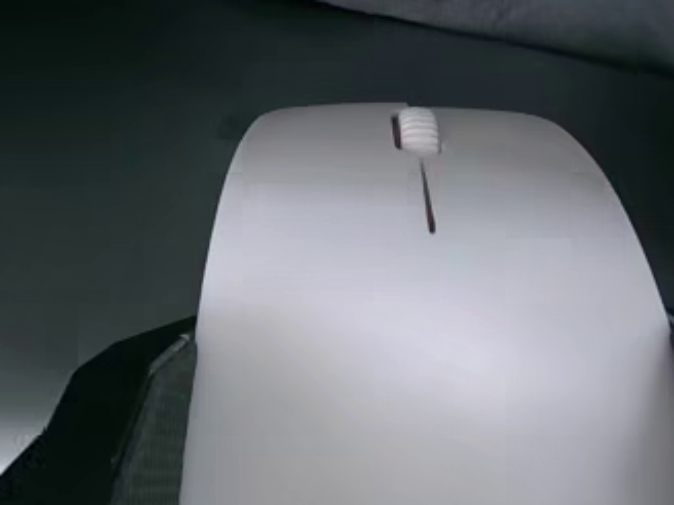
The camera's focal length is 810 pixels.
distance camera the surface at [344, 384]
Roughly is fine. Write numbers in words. Three inches
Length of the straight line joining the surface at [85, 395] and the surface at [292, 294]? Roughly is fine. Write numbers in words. One inch
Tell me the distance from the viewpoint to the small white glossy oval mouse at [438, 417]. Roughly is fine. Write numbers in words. Three inches
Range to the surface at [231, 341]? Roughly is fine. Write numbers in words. Three inches
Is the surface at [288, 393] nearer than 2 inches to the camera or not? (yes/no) No
